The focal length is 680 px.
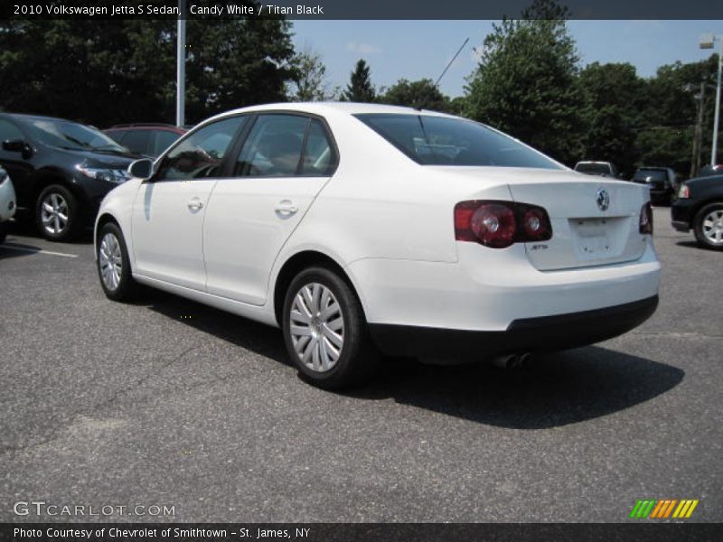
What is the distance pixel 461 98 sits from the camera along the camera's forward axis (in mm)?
38969

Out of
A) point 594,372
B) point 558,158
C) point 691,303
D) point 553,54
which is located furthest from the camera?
point 558,158

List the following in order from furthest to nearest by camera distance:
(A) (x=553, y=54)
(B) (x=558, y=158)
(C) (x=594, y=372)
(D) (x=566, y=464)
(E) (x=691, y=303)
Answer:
(B) (x=558, y=158) → (A) (x=553, y=54) → (E) (x=691, y=303) → (C) (x=594, y=372) → (D) (x=566, y=464)

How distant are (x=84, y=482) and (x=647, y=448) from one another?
2449mm

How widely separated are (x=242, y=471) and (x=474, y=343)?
1188 mm

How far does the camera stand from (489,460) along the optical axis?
2.99m

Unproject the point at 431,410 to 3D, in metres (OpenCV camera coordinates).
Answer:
(0.37, 0.73, 3.58)

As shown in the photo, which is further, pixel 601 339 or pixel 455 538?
pixel 601 339

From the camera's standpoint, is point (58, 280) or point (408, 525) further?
point (58, 280)

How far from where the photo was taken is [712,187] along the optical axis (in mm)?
11102

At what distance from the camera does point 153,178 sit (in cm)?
531

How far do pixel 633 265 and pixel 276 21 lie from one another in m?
39.5

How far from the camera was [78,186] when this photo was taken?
894 cm

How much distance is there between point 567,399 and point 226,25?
1520 inches

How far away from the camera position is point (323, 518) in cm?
250

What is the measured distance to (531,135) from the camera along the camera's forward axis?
116ft

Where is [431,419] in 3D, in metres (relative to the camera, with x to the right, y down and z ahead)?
(0.35, 0.75, 3.45)

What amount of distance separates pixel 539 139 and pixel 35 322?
109 ft

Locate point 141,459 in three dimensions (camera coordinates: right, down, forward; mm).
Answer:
(-941, 806, 2926)

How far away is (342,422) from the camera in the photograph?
338 cm

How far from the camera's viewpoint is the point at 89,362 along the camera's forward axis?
13.8 ft

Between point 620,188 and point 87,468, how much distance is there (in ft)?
9.72
